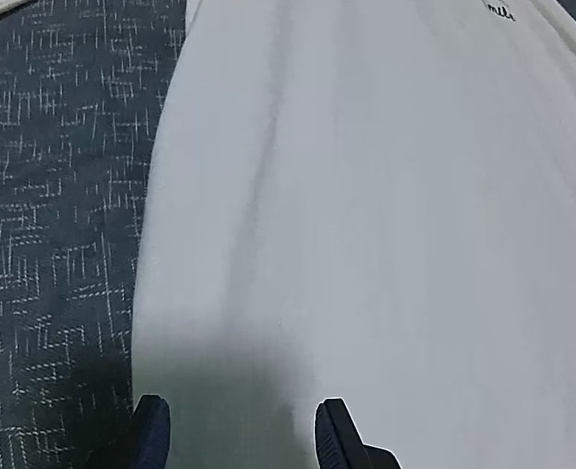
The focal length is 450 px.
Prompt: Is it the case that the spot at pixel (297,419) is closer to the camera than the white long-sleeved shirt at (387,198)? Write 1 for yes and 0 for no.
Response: 1

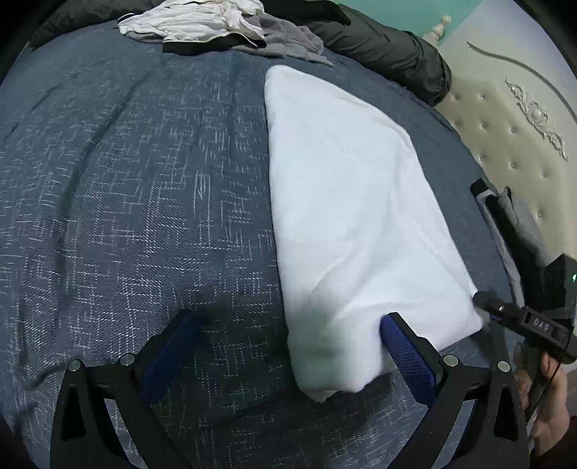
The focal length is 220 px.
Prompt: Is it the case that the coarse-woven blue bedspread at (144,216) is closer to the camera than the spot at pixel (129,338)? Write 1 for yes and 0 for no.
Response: 0

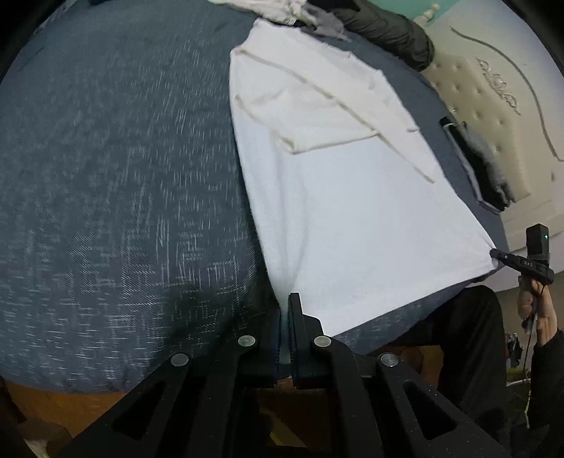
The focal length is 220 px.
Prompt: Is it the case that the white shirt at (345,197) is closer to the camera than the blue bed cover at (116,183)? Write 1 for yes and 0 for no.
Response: 0

